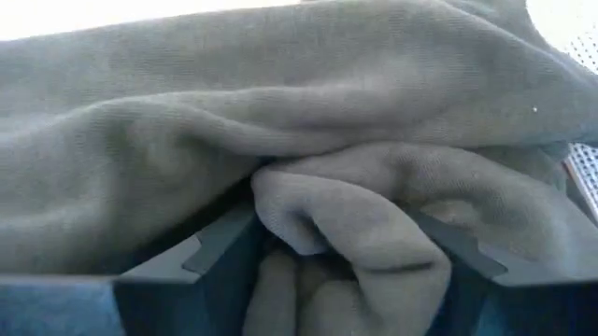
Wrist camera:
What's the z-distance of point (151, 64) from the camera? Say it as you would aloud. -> Ten centimetres
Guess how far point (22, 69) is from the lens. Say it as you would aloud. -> Ten centimetres
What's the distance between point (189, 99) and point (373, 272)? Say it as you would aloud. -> Seven centimetres
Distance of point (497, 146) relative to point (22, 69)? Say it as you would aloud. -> Sixteen centimetres
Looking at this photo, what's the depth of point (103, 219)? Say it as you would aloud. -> Eight centimetres
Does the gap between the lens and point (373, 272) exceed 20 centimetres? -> No
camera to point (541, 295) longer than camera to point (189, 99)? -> No
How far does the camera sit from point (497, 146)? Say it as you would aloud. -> Ten centimetres
